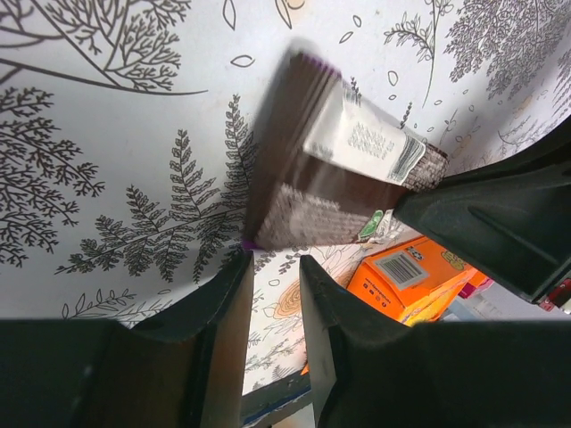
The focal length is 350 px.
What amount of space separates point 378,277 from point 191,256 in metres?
0.14

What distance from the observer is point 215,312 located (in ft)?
0.27

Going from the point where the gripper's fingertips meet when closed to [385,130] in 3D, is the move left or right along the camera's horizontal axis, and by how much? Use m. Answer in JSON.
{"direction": "right", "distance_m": 0.040}

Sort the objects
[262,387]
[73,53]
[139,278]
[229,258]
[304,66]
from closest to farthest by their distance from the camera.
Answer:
[73,53]
[304,66]
[139,278]
[229,258]
[262,387]

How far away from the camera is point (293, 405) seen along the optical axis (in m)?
0.38

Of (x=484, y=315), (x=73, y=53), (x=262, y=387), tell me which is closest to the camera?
(x=73, y=53)

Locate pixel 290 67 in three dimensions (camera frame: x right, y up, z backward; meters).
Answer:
(0.003, 0.044, -0.102)

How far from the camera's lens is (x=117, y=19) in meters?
0.07

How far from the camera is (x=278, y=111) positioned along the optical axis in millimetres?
105

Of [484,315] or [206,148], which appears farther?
[484,315]

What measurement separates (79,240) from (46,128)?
34 mm

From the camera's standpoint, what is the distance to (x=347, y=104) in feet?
0.35

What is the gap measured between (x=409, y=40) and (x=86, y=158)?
11.4cm

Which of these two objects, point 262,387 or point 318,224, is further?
point 262,387

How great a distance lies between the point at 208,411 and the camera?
6.9 cm

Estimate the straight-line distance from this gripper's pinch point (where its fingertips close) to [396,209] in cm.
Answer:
7.0

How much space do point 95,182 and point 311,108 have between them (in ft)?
0.20

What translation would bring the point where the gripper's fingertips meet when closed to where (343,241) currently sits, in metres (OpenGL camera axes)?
(0.030, 0.007, -0.006)

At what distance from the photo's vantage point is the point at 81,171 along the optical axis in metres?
0.09

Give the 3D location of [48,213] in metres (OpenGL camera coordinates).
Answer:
(-0.058, 0.001, -0.087)

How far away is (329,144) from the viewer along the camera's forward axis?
0.11m

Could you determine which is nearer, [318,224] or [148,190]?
[148,190]

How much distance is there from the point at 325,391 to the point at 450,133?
0.17 meters

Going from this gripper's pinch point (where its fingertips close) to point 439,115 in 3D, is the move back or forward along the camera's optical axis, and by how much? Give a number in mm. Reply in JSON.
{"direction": "forward", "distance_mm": 22}

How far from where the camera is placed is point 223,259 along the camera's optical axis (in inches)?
5.62

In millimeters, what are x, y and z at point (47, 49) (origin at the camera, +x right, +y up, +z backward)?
(-45, 32, -67)

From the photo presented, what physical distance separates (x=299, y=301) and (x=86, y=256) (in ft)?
0.45
